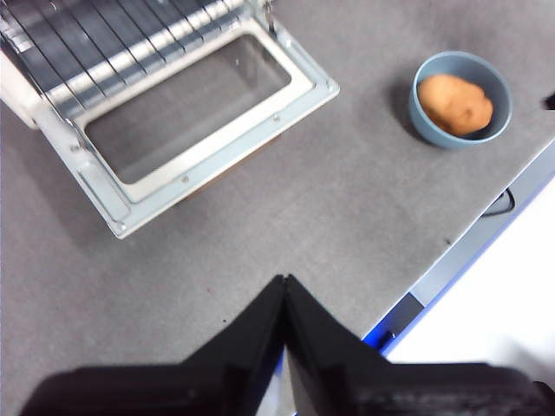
Point (x=151, y=322) is less than 80 cm from camera, true?
Answer:
Yes
What distance separates point (x=225, y=13) from the camera, in centimeters? Roughly is fine.
Answer:
Roughly 48 cm
How far does the camera sit from the bowl at pixel (x=434, y=131), in centimeters? Roughly is fine.
Answer:
Roughly 45 cm
Looking at this photo, what's the depth of point (x=97, y=324), in centimeters? Roughly is fine.
Answer:
Roughly 40 cm
If I'm looking through this camera, how far away is point (x=182, y=174), in centimeters? Roughly is fine.
Answer:
Roughly 40 cm
How far would I have to move to get from point (x=225, y=13) to the bowl at pixel (x=434, y=131) in a straight line, in centimeters? Roughly is fine.
Answer:
Roughly 28 cm
